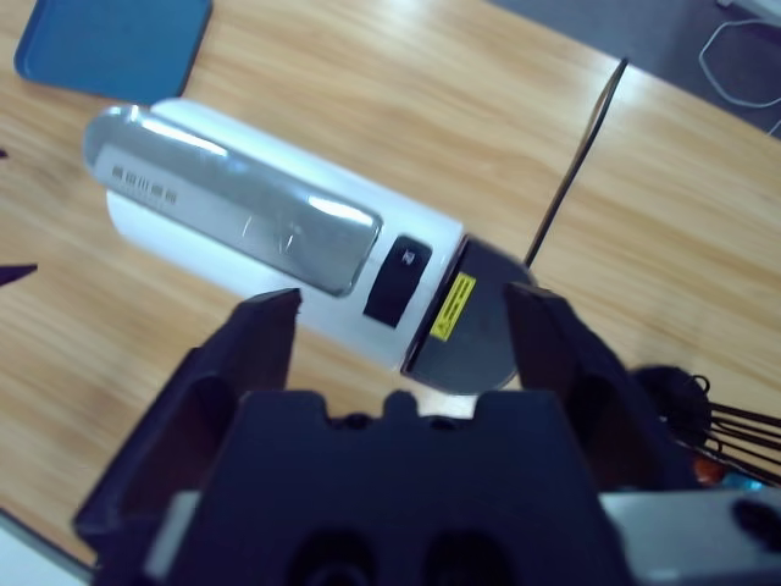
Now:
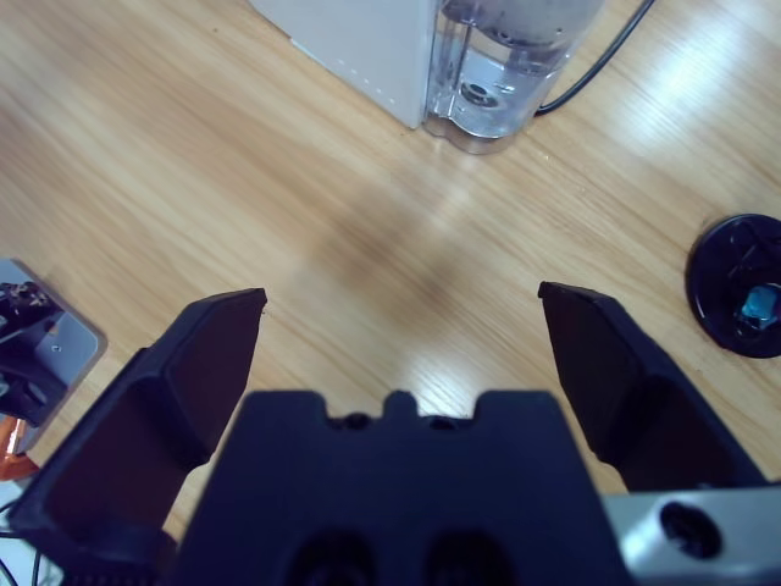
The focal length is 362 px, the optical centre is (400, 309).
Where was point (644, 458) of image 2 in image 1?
on the gripper
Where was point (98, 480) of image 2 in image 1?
on the gripper
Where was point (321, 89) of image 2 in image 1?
[328, 338]
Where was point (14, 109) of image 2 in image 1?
[108, 390]
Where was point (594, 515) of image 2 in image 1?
on the gripper
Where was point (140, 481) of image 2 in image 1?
on the gripper
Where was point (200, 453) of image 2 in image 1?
on the gripper
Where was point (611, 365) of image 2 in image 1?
on the gripper
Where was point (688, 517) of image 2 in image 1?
on the gripper
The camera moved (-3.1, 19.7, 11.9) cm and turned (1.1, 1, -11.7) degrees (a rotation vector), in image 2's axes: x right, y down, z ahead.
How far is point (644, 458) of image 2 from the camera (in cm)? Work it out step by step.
In image 1: it moves with the camera, so can't triangulate
Depth by eye: about 7.7 cm
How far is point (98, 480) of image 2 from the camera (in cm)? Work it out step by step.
In image 1: it moves with the camera, so can't triangulate
Depth by eye: about 6.0 cm
